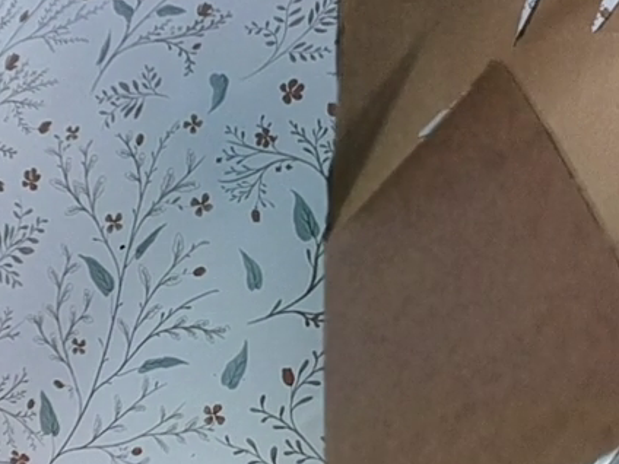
> Quick one: depth of point column 171, row 180 (cm)? Just the number.
31.5
> If I'm looking through this camera, how far away is point column 304, row 92 (cm)? Just the number.
31.5
> Point column 184, row 337 is how far from the camera (cm)? Just the number.
30.3
> Can you estimate how far point column 168, row 91 is from point column 304, row 92 (cm)? Just the number.
9.4
> How far into the scene is point column 105, row 104, counting from the camera (cm)? Just the number.
32.5
> What distance is point column 209, row 396 from the camera at (cm)? Just the number.
29.7
> What's the camera depth reading for point column 168, row 91 (cm)? Just the number.
32.3
